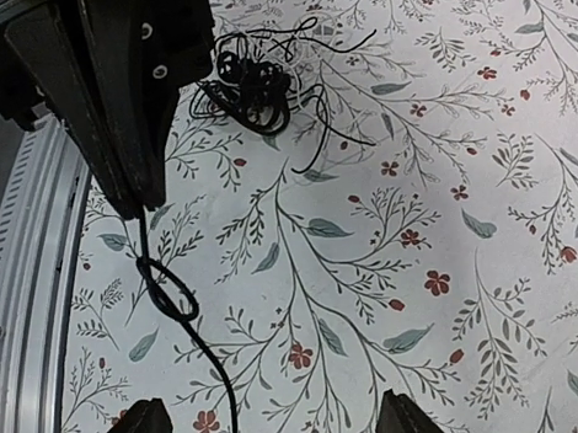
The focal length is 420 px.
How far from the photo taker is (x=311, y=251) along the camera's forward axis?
282 millimetres

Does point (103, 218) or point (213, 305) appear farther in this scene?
point (103, 218)

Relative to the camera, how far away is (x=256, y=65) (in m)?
0.354

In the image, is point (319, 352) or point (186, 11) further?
point (319, 352)

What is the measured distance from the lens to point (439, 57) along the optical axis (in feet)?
1.137

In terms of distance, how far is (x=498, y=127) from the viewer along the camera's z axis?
29.5 cm

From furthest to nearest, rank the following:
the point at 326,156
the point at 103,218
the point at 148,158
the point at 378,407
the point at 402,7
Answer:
1. the point at 402,7
2. the point at 103,218
3. the point at 326,156
4. the point at 378,407
5. the point at 148,158

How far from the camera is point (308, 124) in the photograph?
34.0 centimetres

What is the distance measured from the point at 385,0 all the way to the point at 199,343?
387mm

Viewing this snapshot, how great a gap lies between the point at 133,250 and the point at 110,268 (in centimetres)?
2.5

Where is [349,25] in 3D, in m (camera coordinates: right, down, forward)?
(0.065, -0.196, 0.398)

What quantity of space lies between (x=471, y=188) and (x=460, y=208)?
0.018 metres

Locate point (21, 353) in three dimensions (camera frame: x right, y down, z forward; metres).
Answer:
(-0.223, 0.118, 0.291)

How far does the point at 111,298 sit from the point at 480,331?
0.857 feet

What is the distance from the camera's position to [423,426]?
0.077m

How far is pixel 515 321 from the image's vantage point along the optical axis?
8.82 inches

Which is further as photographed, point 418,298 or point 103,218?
point 103,218

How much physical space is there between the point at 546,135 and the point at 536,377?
18.1 cm

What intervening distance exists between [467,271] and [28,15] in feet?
0.865

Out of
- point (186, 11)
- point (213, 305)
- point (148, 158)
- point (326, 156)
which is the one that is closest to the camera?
point (148, 158)

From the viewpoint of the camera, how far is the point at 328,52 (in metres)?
0.382

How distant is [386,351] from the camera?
0.777ft

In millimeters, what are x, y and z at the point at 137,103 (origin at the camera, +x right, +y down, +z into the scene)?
(-44, -32, 112)
